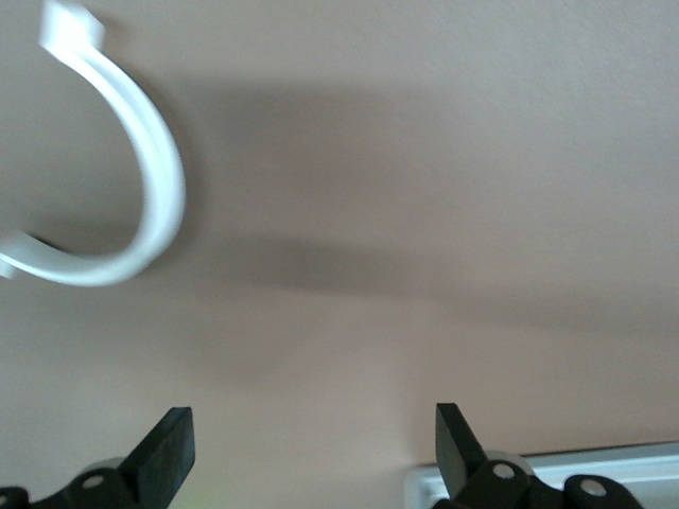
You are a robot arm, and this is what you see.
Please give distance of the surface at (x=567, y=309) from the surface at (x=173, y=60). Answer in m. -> ~0.298 meters
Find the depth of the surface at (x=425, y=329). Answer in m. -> ~0.300 meters
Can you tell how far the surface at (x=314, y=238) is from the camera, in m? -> ~0.279 meters
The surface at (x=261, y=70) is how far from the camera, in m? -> ~0.238 meters
